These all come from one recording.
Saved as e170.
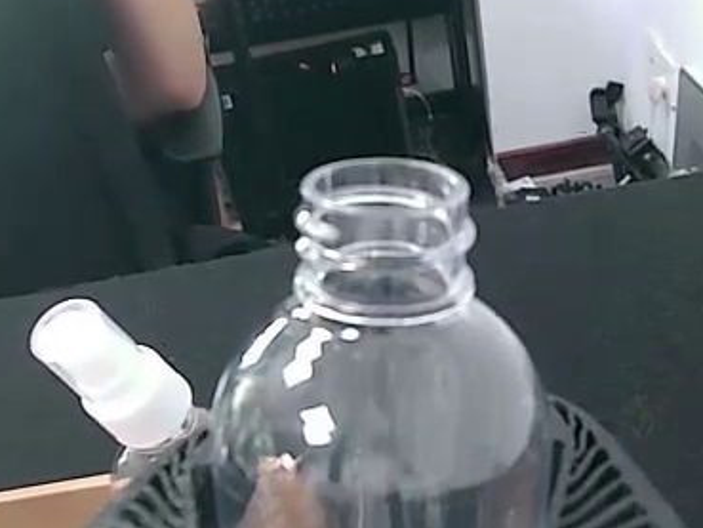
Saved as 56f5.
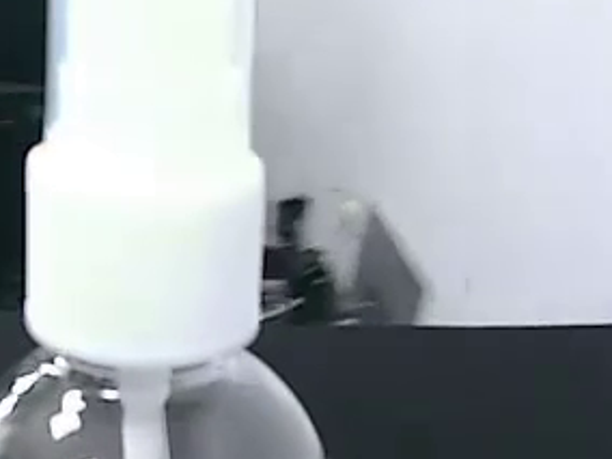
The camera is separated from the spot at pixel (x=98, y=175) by 89mm.
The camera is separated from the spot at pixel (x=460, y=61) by 988mm.
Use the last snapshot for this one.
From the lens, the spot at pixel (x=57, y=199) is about 91mm away.
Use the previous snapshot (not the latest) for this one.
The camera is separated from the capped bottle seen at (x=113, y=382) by 197mm.
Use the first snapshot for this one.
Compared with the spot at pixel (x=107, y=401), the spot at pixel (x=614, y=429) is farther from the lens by 121mm.
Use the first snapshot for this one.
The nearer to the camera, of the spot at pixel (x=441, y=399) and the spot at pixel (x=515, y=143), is the spot at pixel (x=441, y=399).
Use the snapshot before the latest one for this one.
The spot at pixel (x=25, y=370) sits 439mm from the camera.
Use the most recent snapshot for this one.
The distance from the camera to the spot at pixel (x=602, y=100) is 781mm.
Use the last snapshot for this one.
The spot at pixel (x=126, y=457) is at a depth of 98mm.
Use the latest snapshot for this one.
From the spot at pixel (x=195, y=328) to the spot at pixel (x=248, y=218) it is 12mm.
